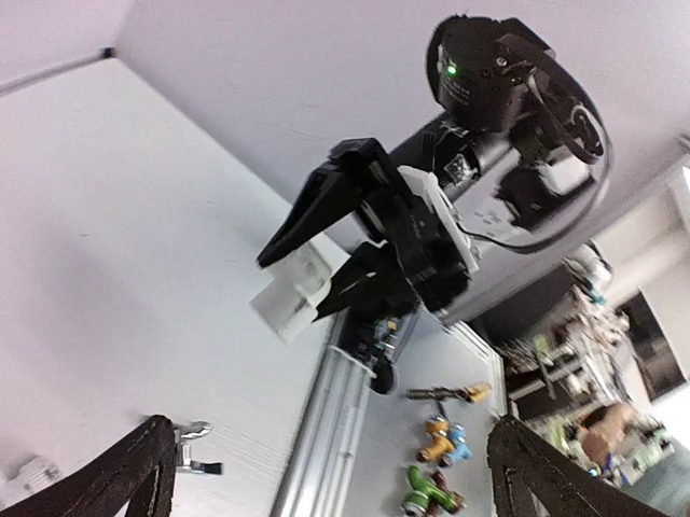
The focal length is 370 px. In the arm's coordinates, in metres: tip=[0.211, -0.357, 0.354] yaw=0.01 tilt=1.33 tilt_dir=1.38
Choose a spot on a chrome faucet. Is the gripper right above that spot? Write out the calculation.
Chrome faucet: pixel (194, 433)
Going straight down, the gripper lands at: (123, 493)
Gap right in the image ≈ 0.066 m
Gap up in the image ≈ 0.094 m
Image right, in the arm's axes = (cos(yaw), sin(yaw)) = (cos(0.01), sin(0.01)) = (1.000, 0.010)
Image up, in the arm's axes = (-sin(yaw), cos(yaw)) = (-0.010, 1.000)
Move = gap right × image right + gap up × image up = 0.066 × (1.000, 0.010) + 0.094 × (-0.010, 1.000) = (0.065, 0.095) m
New position = tip + move = (0.211, -0.357) + (0.065, 0.095) = (0.276, -0.262) m
Length of the move = √(0.065² + 0.095²) = 0.115 m
Lined up (within 0.02 m)? 0.115 ≥ 0.02, so no
